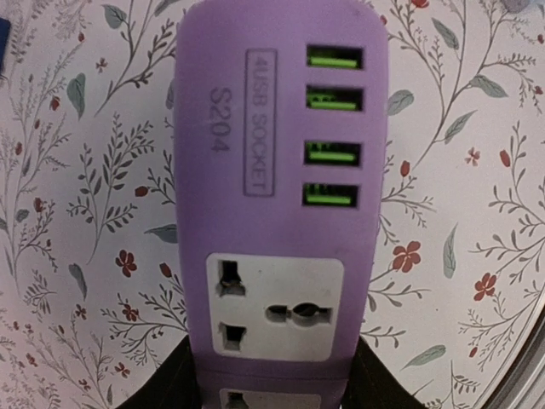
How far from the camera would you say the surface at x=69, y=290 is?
177 millimeters
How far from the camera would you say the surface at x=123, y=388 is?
180 millimeters
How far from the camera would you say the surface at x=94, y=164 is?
165 millimeters
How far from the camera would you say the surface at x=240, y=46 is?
57 millimeters
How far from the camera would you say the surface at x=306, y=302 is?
70 millimeters
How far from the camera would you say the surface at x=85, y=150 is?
165 millimeters
